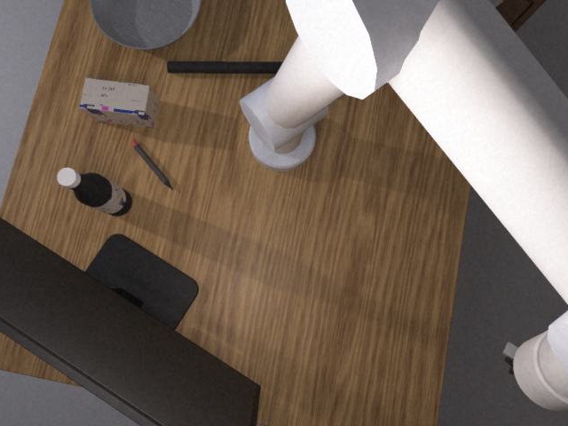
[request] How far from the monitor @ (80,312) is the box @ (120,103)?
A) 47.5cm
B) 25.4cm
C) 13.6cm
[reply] A
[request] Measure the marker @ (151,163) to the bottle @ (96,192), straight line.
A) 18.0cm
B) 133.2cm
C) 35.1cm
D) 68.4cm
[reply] A
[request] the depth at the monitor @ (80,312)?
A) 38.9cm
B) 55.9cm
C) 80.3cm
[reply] B
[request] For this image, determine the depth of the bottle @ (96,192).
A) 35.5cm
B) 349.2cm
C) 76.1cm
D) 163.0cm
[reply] C
